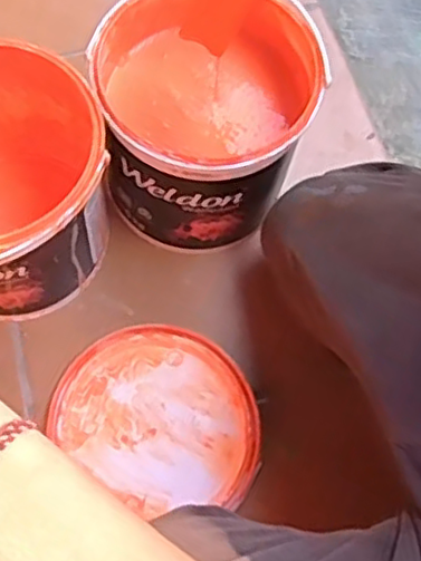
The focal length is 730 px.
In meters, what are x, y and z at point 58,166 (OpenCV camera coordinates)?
(-0.153, -0.115, 0.718)

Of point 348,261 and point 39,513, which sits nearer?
point 39,513

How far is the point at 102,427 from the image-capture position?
0.635 meters

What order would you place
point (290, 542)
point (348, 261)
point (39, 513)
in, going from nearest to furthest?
point (39, 513) → point (290, 542) → point (348, 261)

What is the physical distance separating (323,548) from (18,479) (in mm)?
179

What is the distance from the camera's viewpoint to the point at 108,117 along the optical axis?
539 mm

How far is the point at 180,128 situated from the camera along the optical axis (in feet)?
1.972

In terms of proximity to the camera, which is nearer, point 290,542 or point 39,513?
point 39,513

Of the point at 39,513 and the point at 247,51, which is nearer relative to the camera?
the point at 39,513

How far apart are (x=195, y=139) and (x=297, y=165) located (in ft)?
0.584

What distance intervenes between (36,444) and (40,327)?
1.406 ft

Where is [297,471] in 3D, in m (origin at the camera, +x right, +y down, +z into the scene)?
(0.070, 0.155, 0.634)

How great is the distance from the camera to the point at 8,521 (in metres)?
0.221

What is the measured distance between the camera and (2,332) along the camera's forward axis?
2.149 ft

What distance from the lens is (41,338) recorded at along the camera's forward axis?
0.661 metres

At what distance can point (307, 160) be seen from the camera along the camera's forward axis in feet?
2.459

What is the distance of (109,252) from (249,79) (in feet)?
0.676

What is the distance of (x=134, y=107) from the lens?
60.1cm

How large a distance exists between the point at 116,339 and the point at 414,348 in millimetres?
280

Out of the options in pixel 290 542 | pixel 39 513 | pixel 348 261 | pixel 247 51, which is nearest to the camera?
pixel 39 513

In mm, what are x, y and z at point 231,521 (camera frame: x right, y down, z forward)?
(9, 113, 366)

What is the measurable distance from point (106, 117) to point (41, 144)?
18.6 cm

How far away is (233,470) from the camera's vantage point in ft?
2.075
